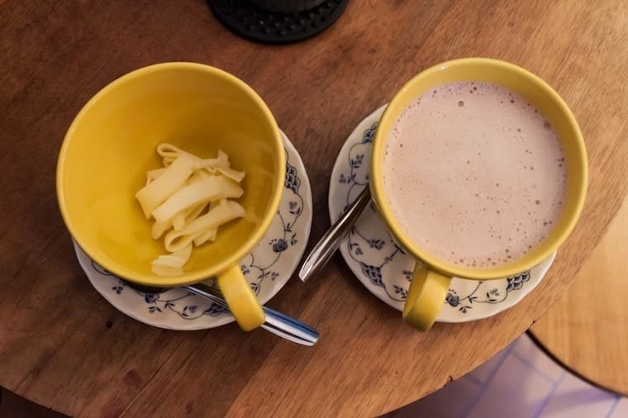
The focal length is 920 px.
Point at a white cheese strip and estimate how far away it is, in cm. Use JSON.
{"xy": [197, 196], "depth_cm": 50.6}
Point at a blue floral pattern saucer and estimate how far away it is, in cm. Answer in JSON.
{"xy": [253, 266], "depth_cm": 51.6}
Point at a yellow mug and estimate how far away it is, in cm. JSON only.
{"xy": [576, 179], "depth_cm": 48.0}
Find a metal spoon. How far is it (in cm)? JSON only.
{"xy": [272, 315], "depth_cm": 50.3}
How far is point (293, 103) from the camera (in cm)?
55.1
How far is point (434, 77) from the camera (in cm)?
48.9
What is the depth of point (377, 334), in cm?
52.0
